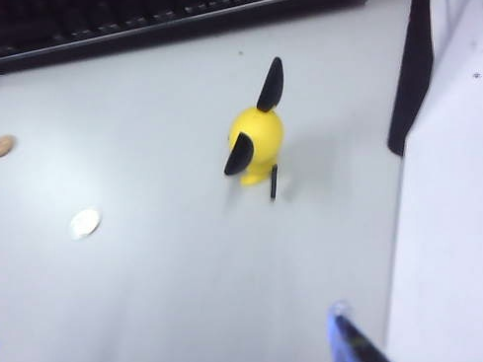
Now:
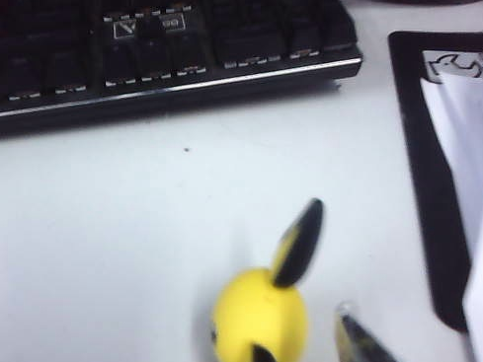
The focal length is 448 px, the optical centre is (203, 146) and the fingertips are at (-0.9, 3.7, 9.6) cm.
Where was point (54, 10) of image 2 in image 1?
out of view
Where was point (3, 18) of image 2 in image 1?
out of view
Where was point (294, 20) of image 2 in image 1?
out of view
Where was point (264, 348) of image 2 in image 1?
[245, 134]
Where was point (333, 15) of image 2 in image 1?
out of view
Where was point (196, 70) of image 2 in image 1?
out of view
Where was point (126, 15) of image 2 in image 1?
out of view
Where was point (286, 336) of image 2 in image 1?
[264, 135]
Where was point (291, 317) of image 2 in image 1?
[270, 126]
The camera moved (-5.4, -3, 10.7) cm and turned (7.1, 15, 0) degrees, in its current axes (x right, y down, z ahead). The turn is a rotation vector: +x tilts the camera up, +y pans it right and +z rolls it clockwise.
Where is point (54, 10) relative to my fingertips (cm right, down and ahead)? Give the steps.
Same point in image 1: out of view, so can't triangulate
Depth by eye ≈ 26.7 cm
Right of the camera = (x − centre x) × depth / focal length = (54 − 203) × 26.7 / 448 = -8.9 cm
Down from the camera = (y − centre y) × depth / focal length = (10 − 146) × 26.7 / 448 = -8.1 cm
Offset = (right, down, depth) − fingertips = (-8.9, -8.1, 26.7) − (-0.9, 3.7, 9.6) = (-8.0, -11.8, 17.1) cm
Between the fingers? no
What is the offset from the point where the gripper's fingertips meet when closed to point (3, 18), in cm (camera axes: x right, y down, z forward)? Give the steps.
Same point in image 1: out of view, so can't triangulate
Depth by eye ≈ 26.4 cm
Right of the camera = (x − centre x) × depth / focal length = (3 − 203) × 26.4 / 448 = -11.8 cm
Down from the camera = (y − centre y) × depth / focal length = (18 − 146) × 26.4 / 448 = -7.5 cm
Offset = (right, down, depth) − fingertips = (-11.8, -7.5, 26.4) − (-0.9, 3.7, 9.6) = (-10.9, -11.2, 16.8) cm
Between the fingers? no
